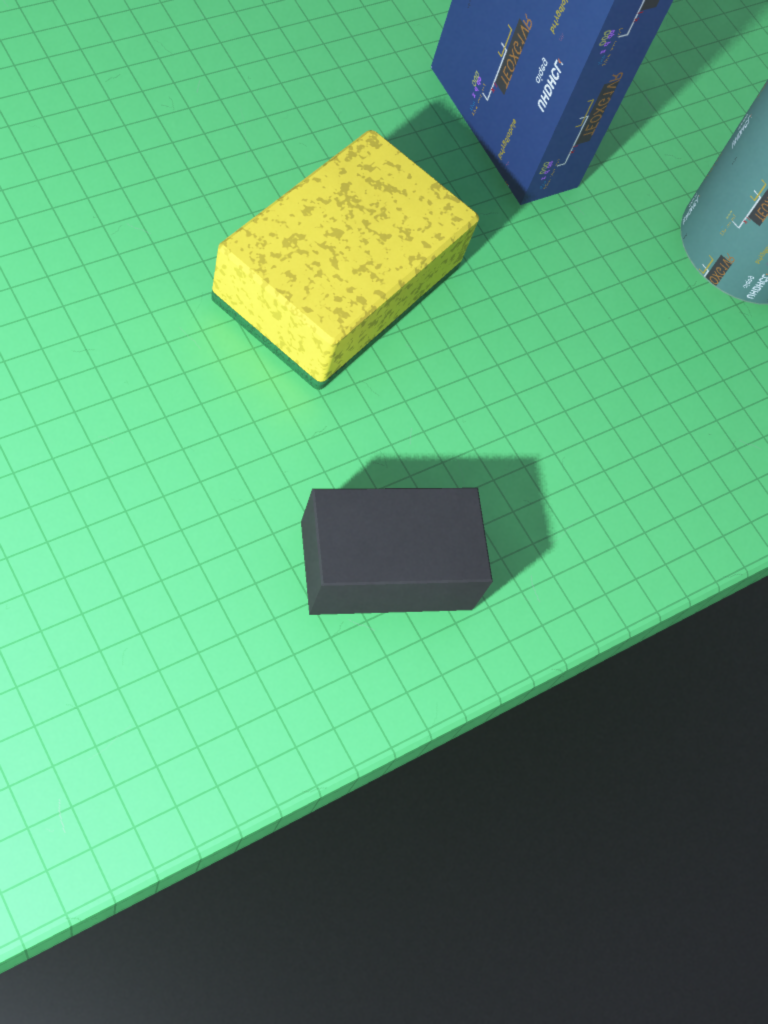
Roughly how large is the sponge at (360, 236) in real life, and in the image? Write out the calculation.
Physical span ≈ 11.0 cm
Edges: (251, 333), (429, 176)
Span in pixels = √((429 − 251)² + (333 − 176)²) = 237 px
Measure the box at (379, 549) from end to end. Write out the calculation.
Physical span ≈ 7.4 cm
Edges: (304, 552), (486, 547)
Span in pixels = √((486 − 304)² + (552 − 547)²) = 182 px
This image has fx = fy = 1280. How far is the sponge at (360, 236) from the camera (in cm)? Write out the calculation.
Distance from the camera = focal length × physical span ÷ span in pixels = 1280 × 11.0 ÷ 237 = 59.4 cm
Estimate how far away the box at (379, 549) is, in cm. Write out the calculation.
Distance from the camera = focal length × physical span ÷ span in pixels = 1280 × 7.4 ÷ 182 = 52.0 cm
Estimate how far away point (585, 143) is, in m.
0.618
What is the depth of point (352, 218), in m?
0.565
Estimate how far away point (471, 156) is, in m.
0.649
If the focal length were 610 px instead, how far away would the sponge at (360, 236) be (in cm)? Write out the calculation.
Distance from the camera = focal length × physical span ÷ span in pixels = 610 × 11.0 ÷ 237 = 28.3 cm
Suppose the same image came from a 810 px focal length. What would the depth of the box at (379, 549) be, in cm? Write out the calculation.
Distance from the camera = focal length × physical span ÷ span in pixels = 810 × 7.4 ÷ 182 = 32.9 cm
